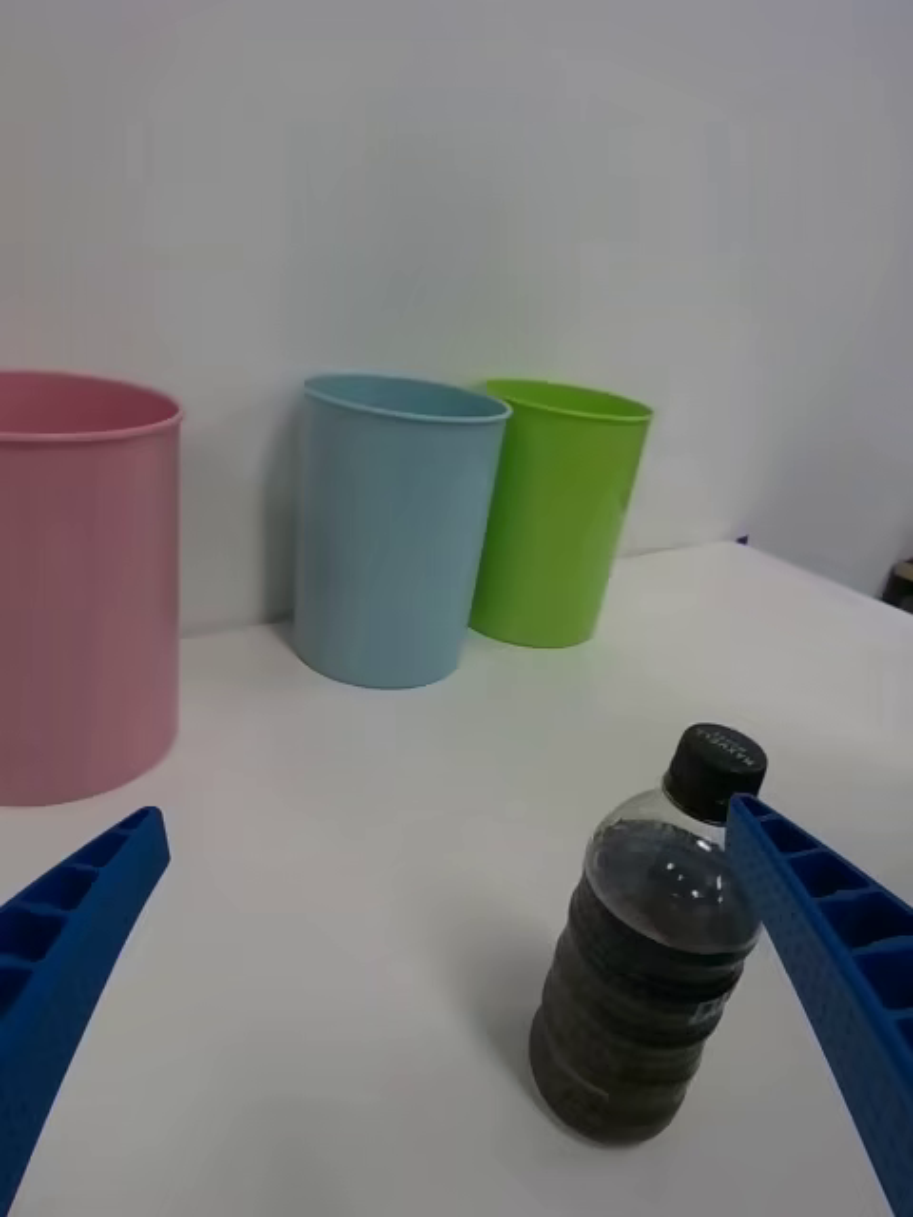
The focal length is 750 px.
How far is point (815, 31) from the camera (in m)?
0.747
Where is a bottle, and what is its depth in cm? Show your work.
Position in the image: (645, 951)
Endpoints: (570, 906), (744, 960)
Span in the image = sqrt((744 - 570)^2 + (960 - 906)^2) = 182 px
Physical span ≈ 6.5 cm
Depth = focal length * physical span / span in the image = 750 * 6.5 / 182 = 26.8 cm
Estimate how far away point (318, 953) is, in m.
0.373
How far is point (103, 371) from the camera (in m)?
0.516
